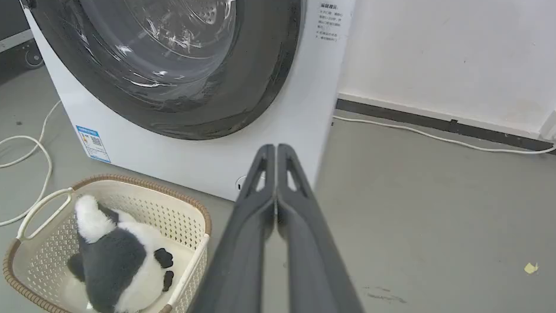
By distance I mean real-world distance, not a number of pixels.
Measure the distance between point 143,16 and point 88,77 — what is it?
0.506 ft

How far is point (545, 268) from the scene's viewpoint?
2.139 feet

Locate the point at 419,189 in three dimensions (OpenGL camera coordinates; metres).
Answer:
(0.383, -0.090, -0.803)

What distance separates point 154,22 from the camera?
0.48 m

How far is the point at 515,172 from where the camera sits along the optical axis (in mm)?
873

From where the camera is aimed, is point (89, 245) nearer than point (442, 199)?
Yes

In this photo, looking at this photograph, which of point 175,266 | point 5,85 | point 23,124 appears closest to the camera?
point 175,266

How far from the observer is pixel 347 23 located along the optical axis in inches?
14.10

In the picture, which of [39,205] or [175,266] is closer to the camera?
[39,205]

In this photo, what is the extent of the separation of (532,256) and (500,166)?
1.006ft

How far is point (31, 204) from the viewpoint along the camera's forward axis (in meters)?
0.67

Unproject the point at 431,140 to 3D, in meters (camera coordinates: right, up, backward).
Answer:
(0.502, 0.053, -0.963)

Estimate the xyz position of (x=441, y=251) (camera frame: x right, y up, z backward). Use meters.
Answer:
(0.366, -0.214, -0.671)

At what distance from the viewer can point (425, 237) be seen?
695 mm

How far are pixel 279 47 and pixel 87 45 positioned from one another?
364 mm

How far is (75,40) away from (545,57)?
1.14m

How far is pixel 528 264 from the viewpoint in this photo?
659 mm

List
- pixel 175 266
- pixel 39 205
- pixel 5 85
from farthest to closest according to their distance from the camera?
pixel 5 85 → pixel 175 266 → pixel 39 205

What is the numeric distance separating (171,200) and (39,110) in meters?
0.78

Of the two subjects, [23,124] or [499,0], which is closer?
[499,0]

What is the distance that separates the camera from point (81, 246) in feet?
1.69

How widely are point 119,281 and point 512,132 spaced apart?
3.716 ft

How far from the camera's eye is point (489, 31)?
0.77m
